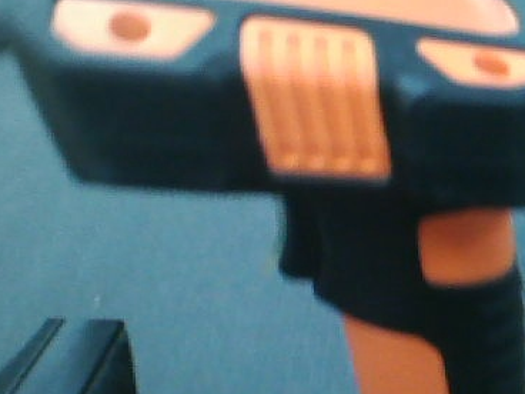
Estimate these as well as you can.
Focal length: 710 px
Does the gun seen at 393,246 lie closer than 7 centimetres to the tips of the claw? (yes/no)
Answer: Yes
